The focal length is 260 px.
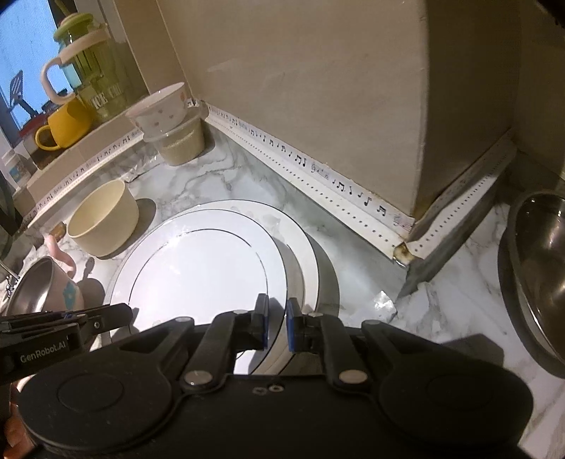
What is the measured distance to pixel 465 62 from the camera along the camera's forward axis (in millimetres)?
89

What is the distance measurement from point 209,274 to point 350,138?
0.14 meters

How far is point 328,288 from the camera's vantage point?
0.21m

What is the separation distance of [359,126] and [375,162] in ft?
0.08

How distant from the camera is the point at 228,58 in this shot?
0.23 metres

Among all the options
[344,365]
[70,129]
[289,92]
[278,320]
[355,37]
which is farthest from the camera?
[70,129]

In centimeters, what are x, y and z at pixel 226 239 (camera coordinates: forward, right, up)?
(19.6, -3.8, 0.1)

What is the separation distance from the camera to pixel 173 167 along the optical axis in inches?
16.89

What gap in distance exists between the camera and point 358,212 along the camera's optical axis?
184mm

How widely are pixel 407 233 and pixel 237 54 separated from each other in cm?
22.2

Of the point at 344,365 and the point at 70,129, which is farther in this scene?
the point at 70,129

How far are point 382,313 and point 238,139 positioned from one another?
0.26 metres

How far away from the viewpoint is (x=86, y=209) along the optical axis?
329 millimetres

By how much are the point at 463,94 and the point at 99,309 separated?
0.917ft

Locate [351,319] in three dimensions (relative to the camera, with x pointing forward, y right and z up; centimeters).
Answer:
(19.2, 5.7, -6.2)

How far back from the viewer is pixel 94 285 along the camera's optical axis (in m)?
0.28

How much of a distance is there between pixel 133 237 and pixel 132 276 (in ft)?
0.46

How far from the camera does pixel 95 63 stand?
315 mm

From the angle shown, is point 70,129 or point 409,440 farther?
point 70,129

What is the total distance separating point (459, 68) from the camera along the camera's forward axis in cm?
8.9

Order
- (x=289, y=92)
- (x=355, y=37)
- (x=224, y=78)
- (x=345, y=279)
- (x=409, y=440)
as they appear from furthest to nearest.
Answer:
(x=224, y=78)
(x=345, y=279)
(x=289, y=92)
(x=355, y=37)
(x=409, y=440)

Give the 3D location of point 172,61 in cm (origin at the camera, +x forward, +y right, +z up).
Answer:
(38.8, -19.8, 33.9)

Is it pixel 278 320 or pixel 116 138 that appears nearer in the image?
pixel 278 320
